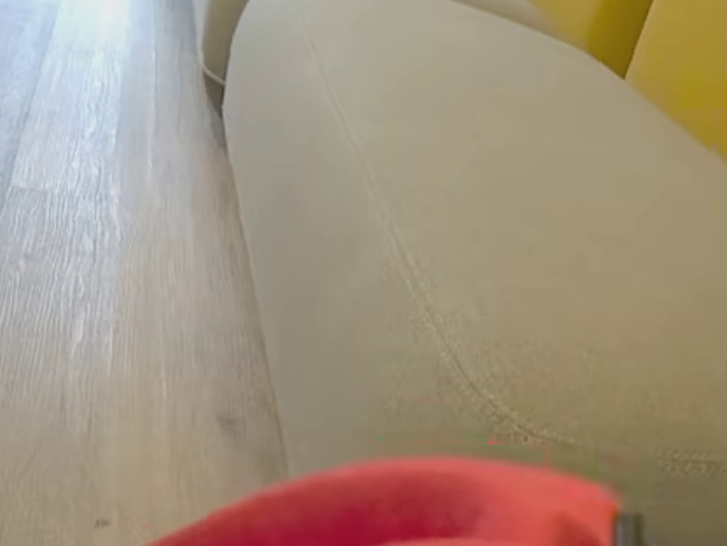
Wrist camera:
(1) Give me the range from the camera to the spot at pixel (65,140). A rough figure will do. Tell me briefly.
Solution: Relative to the camera, the spot at pixel (65,140) sits at a depth of 1.48m.
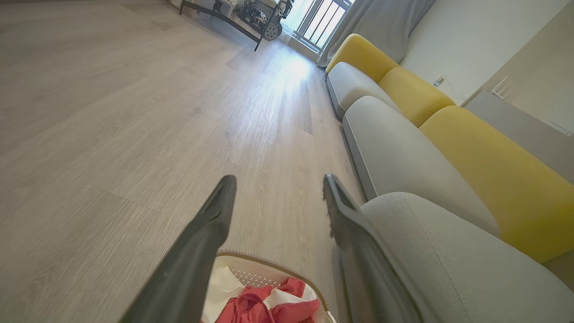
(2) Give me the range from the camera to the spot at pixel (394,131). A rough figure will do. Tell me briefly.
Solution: Relative to the camera, the spot at pixel (394,131) sits at a depth of 1.23m.
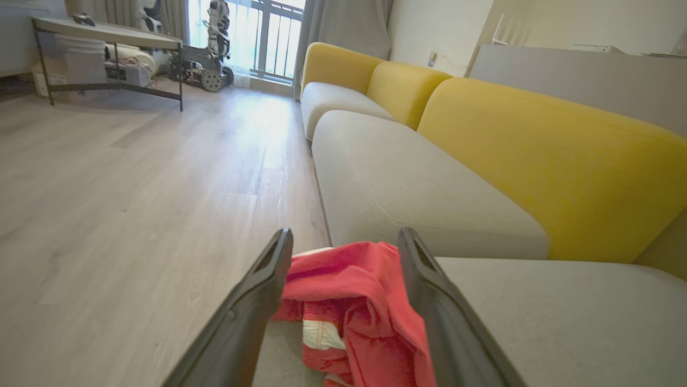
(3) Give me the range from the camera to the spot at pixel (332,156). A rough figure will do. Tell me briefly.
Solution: Relative to the camera, the spot at pixel (332,156) sits at a depth of 1.01m.
